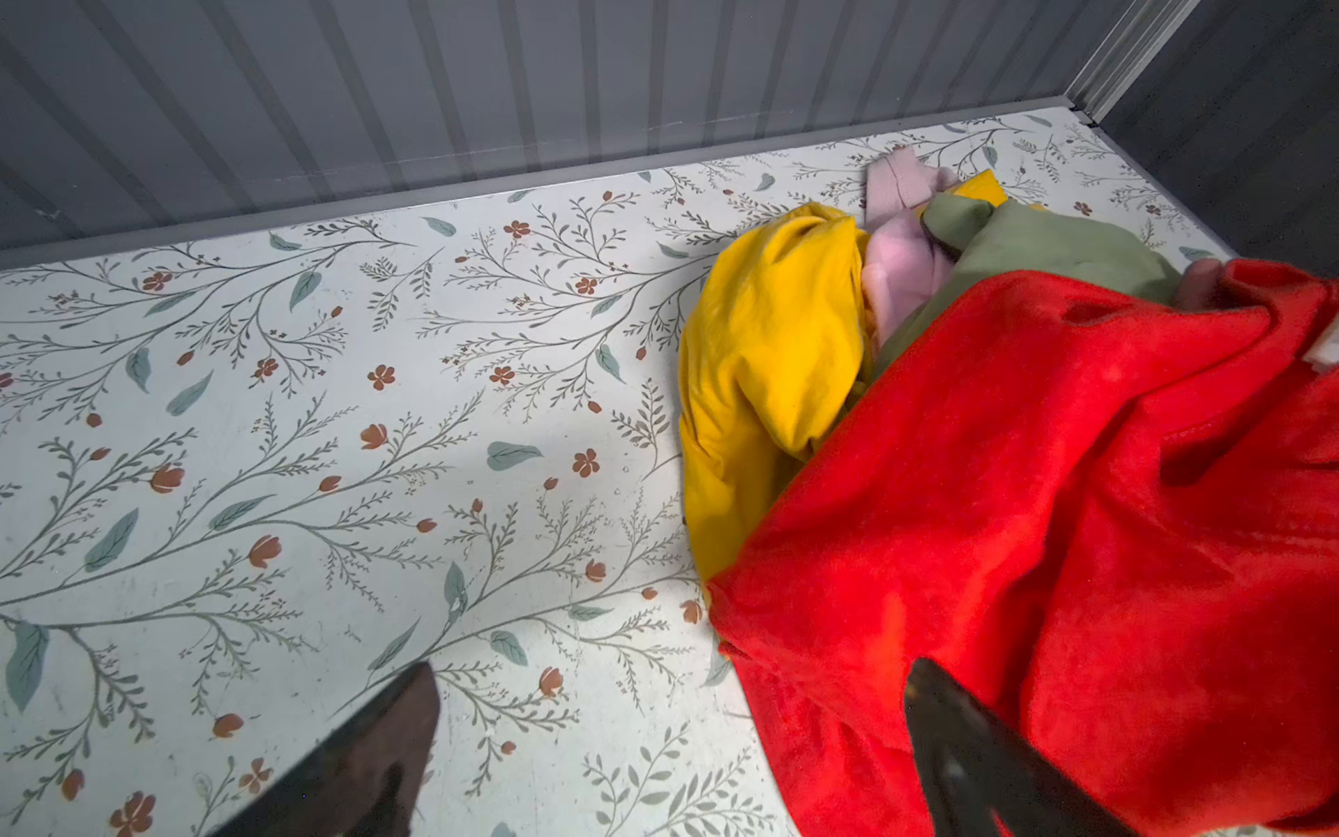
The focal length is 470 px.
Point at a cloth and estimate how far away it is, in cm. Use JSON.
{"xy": [778, 353], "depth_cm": 22.7}
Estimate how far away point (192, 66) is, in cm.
29.7
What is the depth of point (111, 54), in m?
0.282
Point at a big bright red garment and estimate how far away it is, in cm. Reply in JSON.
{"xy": [1062, 515], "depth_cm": 16.7}
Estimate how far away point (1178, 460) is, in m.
0.157
